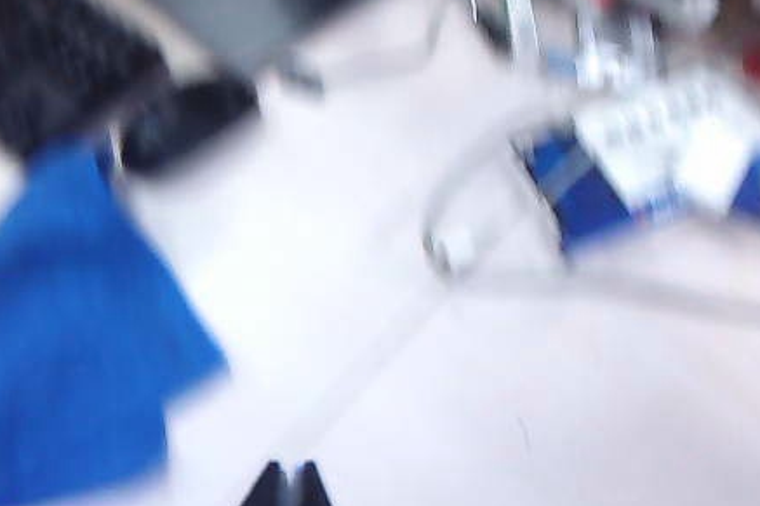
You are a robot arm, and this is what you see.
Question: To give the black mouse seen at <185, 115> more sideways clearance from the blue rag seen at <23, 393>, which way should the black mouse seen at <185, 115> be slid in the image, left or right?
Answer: right

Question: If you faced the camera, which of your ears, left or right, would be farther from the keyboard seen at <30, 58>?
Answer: left

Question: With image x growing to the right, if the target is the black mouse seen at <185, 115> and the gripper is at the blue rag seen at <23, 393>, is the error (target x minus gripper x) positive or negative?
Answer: positive

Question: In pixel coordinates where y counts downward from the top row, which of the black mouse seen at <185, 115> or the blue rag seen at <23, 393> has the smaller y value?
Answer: the black mouse

